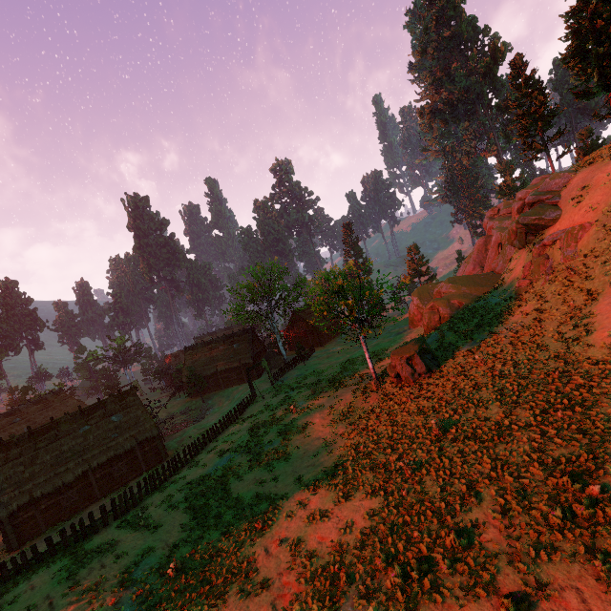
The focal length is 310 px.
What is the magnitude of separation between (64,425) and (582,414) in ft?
129

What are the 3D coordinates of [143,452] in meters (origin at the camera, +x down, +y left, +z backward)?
(14.89, 16.45, -31.05)

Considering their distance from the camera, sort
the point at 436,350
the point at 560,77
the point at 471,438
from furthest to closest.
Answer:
the point at 560,77, the point at 436,350, the point at 471,438

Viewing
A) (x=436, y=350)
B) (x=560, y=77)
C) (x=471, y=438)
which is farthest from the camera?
(x=560, y=77)

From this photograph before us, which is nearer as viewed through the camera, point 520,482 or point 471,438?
point 520,482

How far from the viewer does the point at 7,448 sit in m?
27.0

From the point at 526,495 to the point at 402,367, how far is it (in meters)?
12.3

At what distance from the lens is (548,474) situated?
10734 mm

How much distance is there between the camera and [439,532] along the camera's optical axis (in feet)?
35.9

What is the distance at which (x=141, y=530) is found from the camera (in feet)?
58.0

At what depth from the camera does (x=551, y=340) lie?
18.0m

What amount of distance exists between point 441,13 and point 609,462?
3598 inches

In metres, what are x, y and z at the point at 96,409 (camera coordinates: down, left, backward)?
(10.76, 21.67, -31.73)

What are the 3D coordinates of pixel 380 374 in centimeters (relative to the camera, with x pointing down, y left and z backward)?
(610, -661, -2694)

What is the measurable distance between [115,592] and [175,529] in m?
3.82

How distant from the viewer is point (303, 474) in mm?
18750

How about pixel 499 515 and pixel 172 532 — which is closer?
pixel 499 515

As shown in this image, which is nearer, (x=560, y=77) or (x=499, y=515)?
(x=499, y=515)

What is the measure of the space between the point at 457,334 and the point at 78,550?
93.9 ft

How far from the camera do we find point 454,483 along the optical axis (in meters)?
12.5

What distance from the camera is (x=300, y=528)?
578 inches

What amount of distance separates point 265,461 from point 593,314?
2174 cm

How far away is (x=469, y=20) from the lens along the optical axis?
218 ft
